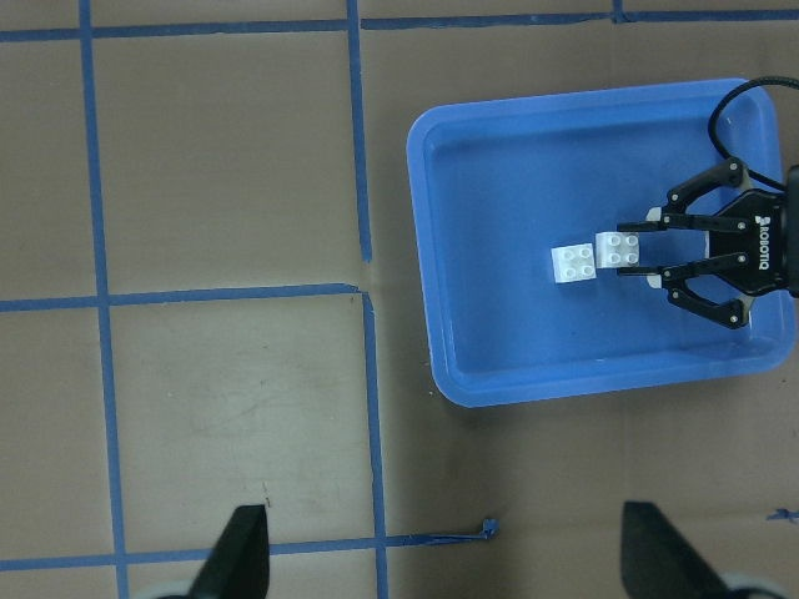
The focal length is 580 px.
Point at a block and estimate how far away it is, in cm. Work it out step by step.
Pixel: (572, 261)
Edges: (553, 266), (593, 260)
Size in the image = √((593 - 553)² + (266 - 260)²) = 40 px
Physical size ≈ 3.6 cm
Distance = focal length × physical size / size in the image = 580 × 3.6 / 40 = 52.2 cm
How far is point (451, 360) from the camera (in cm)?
53.2
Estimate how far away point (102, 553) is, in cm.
53.2
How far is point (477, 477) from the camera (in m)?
0.544
